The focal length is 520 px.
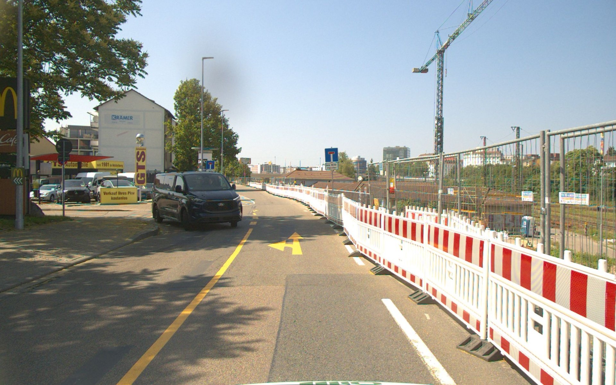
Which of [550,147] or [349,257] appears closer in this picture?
[550,147]

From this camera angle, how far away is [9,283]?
8.29m

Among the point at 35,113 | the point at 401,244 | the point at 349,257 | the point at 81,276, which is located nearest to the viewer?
the point at 401,244

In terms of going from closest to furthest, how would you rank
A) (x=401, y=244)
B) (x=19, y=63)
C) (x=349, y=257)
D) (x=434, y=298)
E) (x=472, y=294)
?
(x=472, y=294) → (x=434, y=298) → (x=401, y=244) → (x=349, y=257) → (x=19, y=63)

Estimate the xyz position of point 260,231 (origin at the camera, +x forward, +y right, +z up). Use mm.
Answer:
(16883, -1732, -1299)

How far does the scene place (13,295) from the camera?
7659 millimetres

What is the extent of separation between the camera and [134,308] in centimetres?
665

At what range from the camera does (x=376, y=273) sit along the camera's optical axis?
9.06 metres

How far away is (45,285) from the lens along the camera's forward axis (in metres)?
8.45

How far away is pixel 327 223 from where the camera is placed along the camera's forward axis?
19534 mm

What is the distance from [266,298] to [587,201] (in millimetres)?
4228

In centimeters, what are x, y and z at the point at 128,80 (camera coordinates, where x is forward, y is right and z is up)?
(2151, -767, 431)

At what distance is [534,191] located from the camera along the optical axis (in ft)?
16.4

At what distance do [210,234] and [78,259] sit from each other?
550cm

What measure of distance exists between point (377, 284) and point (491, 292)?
3.26 meters

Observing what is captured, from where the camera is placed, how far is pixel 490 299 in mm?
4941

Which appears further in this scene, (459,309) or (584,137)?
(459,309)

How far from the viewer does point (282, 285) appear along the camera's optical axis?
26.8ft

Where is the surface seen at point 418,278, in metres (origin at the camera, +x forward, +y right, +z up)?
(7.42, 1.52, -1.22)

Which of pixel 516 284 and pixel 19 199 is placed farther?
pixel 19 199

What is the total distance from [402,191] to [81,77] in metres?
17.4

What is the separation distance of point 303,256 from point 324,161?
12085mm

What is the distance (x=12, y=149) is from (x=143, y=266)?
908 centimetres
